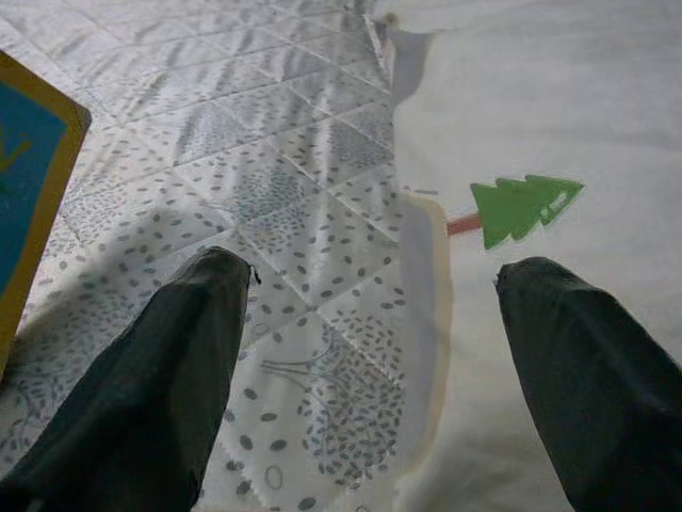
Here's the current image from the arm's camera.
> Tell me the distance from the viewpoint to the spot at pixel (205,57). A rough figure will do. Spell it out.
fifty-seven centimetres
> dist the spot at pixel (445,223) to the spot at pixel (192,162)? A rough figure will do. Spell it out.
twenty-seven centimetres
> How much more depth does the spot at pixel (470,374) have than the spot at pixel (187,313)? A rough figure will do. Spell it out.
eleven centimetres
